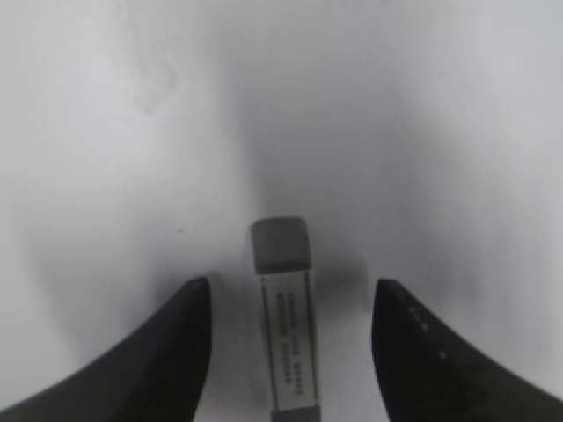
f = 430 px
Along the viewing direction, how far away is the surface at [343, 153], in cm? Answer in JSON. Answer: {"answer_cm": 11.5}
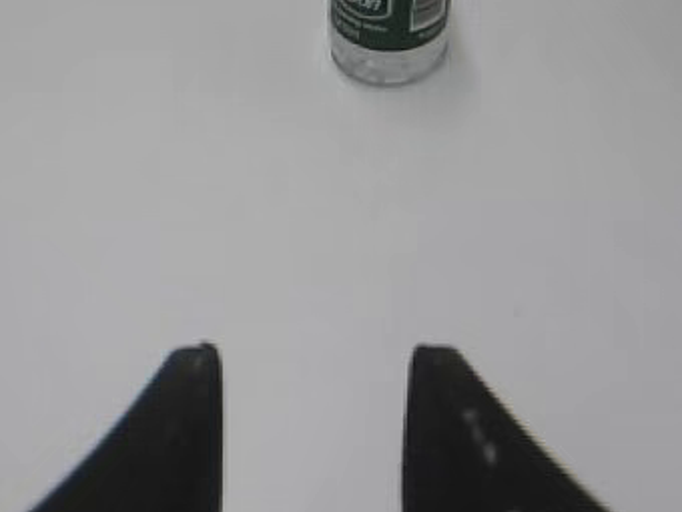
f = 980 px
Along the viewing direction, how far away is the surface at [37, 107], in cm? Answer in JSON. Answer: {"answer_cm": 46.3}
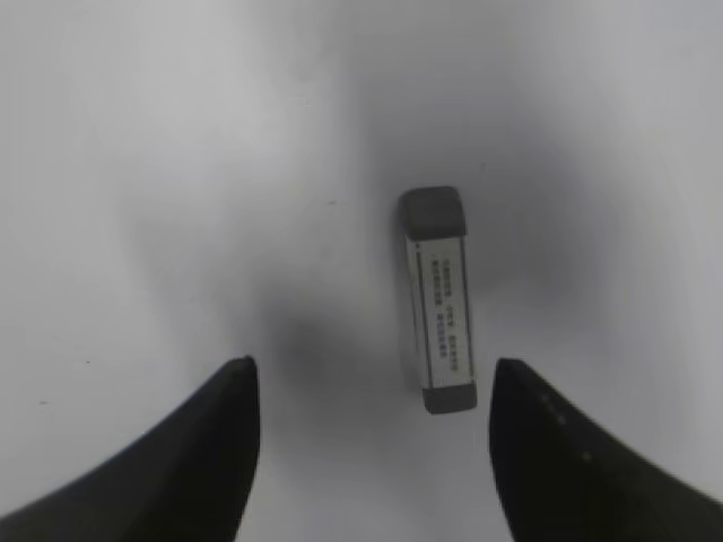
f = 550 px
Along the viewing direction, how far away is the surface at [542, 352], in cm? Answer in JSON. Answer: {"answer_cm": 16.9}
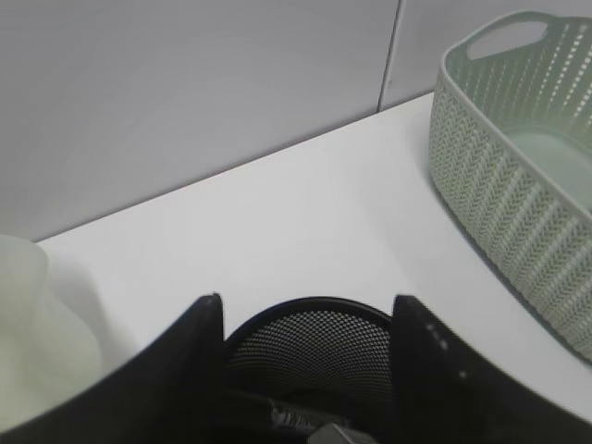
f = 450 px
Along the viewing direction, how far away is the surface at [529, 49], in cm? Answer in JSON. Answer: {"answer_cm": 31.6}
